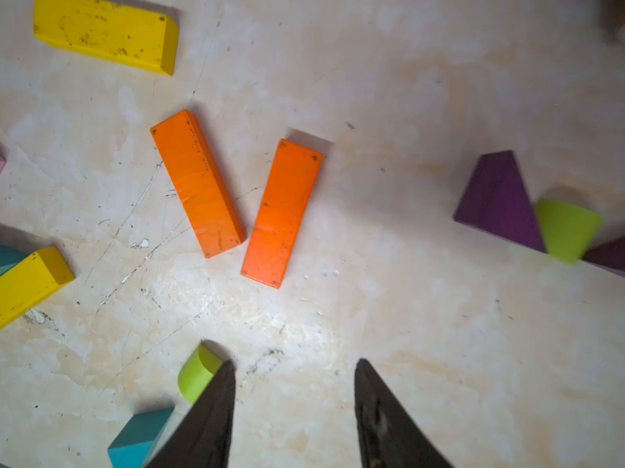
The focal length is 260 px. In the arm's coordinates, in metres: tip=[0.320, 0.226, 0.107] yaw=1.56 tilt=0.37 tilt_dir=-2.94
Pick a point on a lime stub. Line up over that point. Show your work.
Lime stub: at (567, 229)
Spot straight below the gripper: (301, 290)
Gap right in the image: about 0.162 m
Gap up in the image: about 0.047 m
Image right, in the arm's axes = (cos(yaw), sin(yaw)) = (cos(1.56), sin(1.56)) = (0.011, 1.000)
Image up, in the arm's axes = (-sin(yaw), cos(yaw)) = (-1.000, 0.011)
Move = gap right * image right + gap up * image up = 0.162 * (0.011, 1.000) + 0.047 * (-1.000, 0.011) = (-0.045, 0.163) m
Target = tip + move = (0.320, 0.226) + (-0.045, 0.163) = (0.275, 0.389) m
Length of the move = sqrt((-0.045)^2 + 0.163^2) = 0.169 m
Lined up before moving (within 0.02 m)? 0.169 >= 0.02, so no
